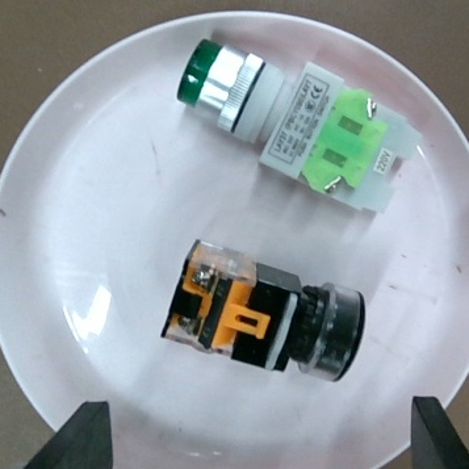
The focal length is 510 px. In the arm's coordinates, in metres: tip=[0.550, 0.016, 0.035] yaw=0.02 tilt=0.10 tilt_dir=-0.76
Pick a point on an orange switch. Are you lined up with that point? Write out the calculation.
Orange switch: pixel (263, 312)
Spot straight below the gripper: (263, 355)
Gap right in the picture ≈ 0.002 m
Gap up in the picture ≈ 0.029 m
Picture right, in the arm's axes = (cos(yaw), sin(yaw)) = (cos(0.02), sin(0.02)) = (1.000, 0.020)
Picture up, in the arm's axes = (-sin(yaw), cos(yaw)) = (-0.020, 1.000)
Move = gap right × picture right + gap up × picture up = 0.002 × (1.000, 0.020) + 0.029 × (-0.020, 1.000) = (0.001, 0.029) m
Goal = tip + move = (0.550, 0.016) + (0.001, 0.029) = (0.551, 0.045) m
Distance to move = √(0.001² + 0.029²) = 0.029 m
Lined up (within 0.02 m)? 0.029 ≥ 0.02, so no
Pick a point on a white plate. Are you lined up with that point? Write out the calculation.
White plate: pixel (57, 227)
Spot straight below the gripper: (263, 355)
Gap right in the picture ≈ -0.076 m
Gap up in the picture ≈ 0.056 m
Picture right, in the arm's axes = (cos(yaw), sin(yaw)) = (cos(0.02), sin(0.02)) = (1.000, 0.020)
Picture up, in the arm's axes = (-sin(yaw), cos(yaw)) = (-0.020, 1.000)
Move = gap right × picture right + gap up × picture up = -0.076 × (1.000, 0.020) + 0.056 × (-0.020, 1.000) = (-0.077, 0.054) m
Goal = tip + move = (0.550, 0.016) + (-0.077, 0.054) = (0.473, 0.070) m
Distance to move = √((-0.077)² + 0.054²) = 0.094 m
Lined up (within 0.02 m)? 0.094 ≥ 0.02, so no
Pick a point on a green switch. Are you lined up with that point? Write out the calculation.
Green switch: pixel (298, 130)
Spot straight below the gripper: (263, 355)
Gap right in the picture ≈ 0.015 m
Gap up in the picture ≈ 0.089 m
Picture right, in the arm's axes = (cos(yaw), sin(yaw)) = (cos(0.02), sin(0.02)) = (1.000, 0.020)
Picture up, in the arm's axes = (-sin(yaw), cos(yaw)) = (-0.020, 1.000)
Move = gap right × picture right + gap up × picture up = 0.015 × (1.000, 0.020) + 0.089 × (-0.020, 1.000) = (0.013, 0.089) m
Goal = tip + move = (0.550, 0.016) + (0.013, 0.089) = (0.563, 0.105) m
Distance to move = √(0.013² + 0.089²) = 0.090 m
Lined up (within 0.02 m)? 0.090 ≥ 0.02, so no
